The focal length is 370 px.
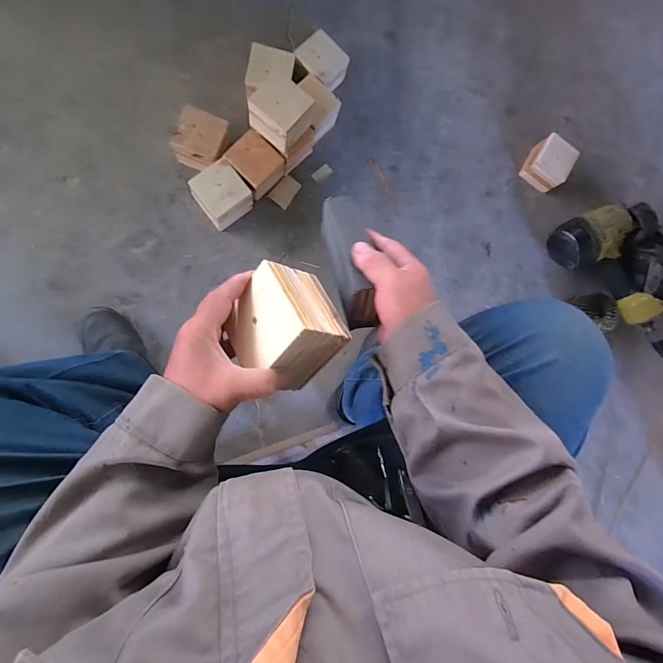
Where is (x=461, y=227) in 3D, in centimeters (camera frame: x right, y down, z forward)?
(31.2, -25.0, 88.6)

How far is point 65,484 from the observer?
0.950 feet

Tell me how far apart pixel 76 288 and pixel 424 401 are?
0.748 metres

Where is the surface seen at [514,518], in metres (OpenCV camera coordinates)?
(0.143, 0.146, 0.289)

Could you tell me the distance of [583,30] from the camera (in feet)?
3.209

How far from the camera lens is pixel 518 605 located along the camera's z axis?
184mm

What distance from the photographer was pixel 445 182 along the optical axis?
903 millimetres

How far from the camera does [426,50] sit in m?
0.938

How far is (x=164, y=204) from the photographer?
805 millimetres

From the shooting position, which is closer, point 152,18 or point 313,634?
point 313,634

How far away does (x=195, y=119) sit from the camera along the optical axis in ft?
2.511

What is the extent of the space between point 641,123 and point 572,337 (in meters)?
0.998

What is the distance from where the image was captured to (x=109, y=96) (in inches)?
31.91

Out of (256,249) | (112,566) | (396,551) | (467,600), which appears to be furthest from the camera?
(256,249)

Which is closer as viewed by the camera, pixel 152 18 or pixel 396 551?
pixel 396 551

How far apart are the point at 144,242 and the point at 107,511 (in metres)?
0.643

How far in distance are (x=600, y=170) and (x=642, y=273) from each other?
30.2 cm

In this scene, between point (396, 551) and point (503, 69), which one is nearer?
point (396, 551)

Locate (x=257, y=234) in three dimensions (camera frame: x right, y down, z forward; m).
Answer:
(-0.167, -0.217, 0.829)

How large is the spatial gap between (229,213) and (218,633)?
722 millimetres

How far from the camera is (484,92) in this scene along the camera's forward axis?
0.941 metres

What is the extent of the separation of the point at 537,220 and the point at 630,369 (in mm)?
447

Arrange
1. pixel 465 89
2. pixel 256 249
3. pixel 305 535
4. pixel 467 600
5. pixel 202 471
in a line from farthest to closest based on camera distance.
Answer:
1. pixel 465 89
2. pixel 256 249
3. pixel 202 471
4. pixel 305 535
5. pixel 467 600
